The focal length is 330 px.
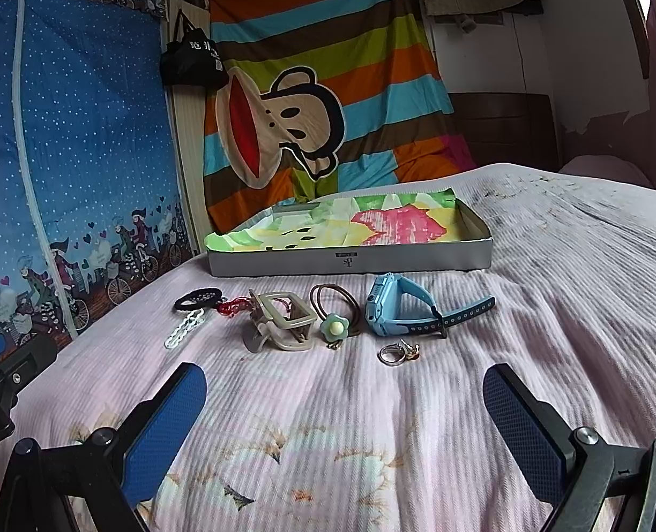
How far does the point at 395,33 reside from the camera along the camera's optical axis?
4.753ft

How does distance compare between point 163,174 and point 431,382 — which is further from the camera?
point 163,174

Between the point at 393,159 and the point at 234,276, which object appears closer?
the point at 234,276

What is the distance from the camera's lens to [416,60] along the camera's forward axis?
1.469 metres

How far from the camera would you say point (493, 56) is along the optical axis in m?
1.437

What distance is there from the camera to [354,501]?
125mm

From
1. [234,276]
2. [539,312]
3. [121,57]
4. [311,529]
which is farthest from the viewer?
[121,57]

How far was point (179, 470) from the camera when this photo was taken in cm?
14.1

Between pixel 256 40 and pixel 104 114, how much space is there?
3.616ft

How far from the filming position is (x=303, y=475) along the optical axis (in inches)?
5.53

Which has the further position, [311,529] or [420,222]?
[420,222]

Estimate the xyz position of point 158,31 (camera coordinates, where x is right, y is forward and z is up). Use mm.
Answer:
(-787, 1069, 1070)

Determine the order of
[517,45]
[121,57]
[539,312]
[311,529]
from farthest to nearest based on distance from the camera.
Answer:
[517,45]
[121,57]
[539,312]
[311,529]

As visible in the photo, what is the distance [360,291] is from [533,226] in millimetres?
258

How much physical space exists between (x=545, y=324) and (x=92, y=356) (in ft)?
1.284

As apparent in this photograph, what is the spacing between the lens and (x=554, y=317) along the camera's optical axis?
21.8cm

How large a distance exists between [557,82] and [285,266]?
1.956 meters

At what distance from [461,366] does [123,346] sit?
11.44 inches

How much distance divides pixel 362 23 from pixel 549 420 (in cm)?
200.4

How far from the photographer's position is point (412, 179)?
1361mm

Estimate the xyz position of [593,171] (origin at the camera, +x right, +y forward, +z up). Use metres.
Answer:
(0.998, 0.912, 0.371)

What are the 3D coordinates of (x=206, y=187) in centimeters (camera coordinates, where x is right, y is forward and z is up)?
(-61.1, 154.6, 39.6)

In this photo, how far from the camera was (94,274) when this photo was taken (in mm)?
810
